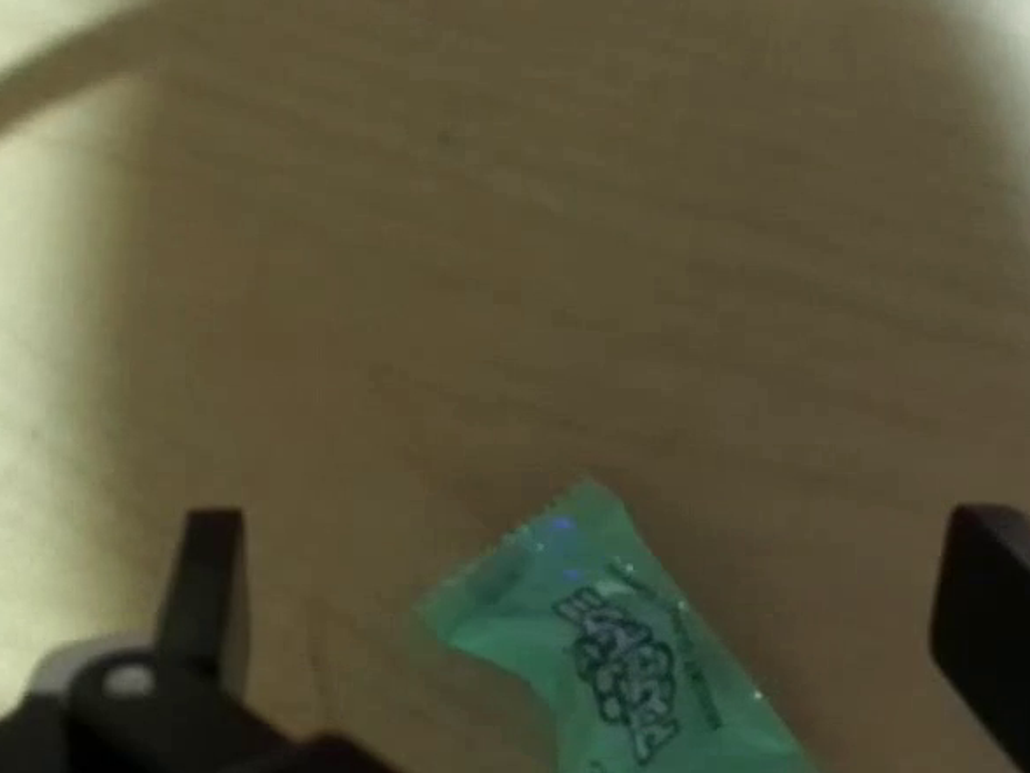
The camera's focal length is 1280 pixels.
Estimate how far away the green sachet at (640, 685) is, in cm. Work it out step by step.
Physical span ≈ 2.9 cm
Opposite edges: (553, 750), (714, 632)
Span in the image = √((714 - 553)² + (750 - 632)²) = 200 px
Depth = focal length · physical span / span in the image = 1280 · 2.9 / 200 = 18.6 cm
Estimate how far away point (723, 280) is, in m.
0.205
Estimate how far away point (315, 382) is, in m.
0.214
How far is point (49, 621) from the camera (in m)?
0.215
